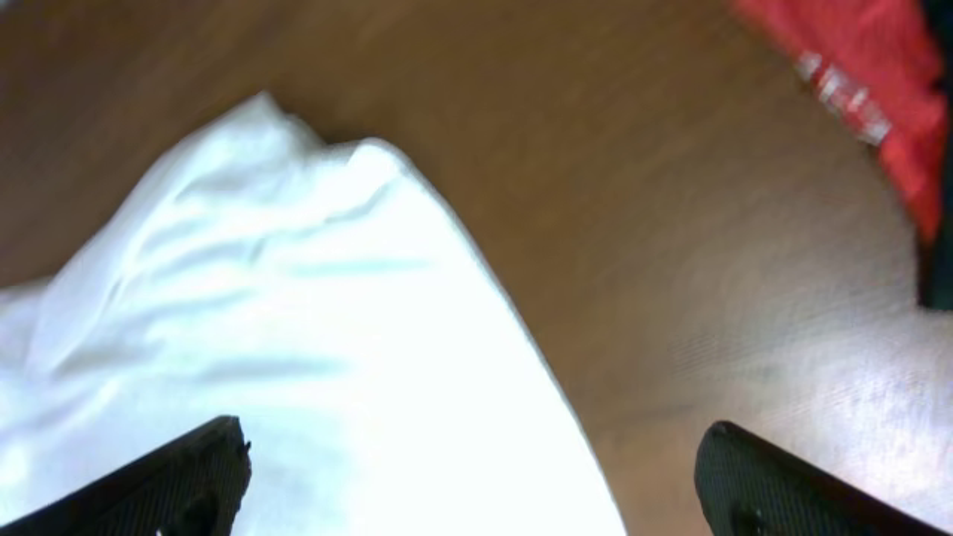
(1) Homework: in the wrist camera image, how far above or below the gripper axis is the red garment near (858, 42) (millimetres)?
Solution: 73 millimeters up in the tool frame.
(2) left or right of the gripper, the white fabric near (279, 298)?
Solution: Easy: left.
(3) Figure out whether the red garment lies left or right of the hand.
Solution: Right!
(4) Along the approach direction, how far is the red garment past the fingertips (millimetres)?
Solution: 174 millimeters more.
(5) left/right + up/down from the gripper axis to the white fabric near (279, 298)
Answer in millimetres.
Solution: It's 124 millimeters left and 75 millimeters down in the gripper's frame.
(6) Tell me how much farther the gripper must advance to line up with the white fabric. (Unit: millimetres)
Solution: 197 millimeters forward.
